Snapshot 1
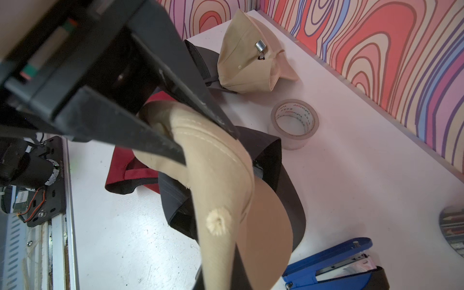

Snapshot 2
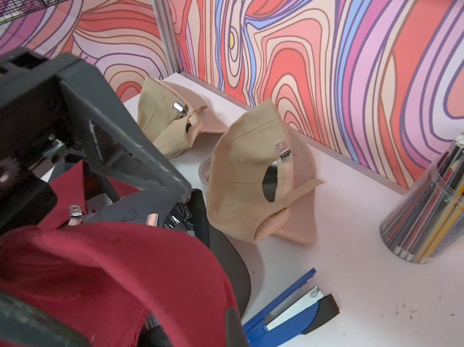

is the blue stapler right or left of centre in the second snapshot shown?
right

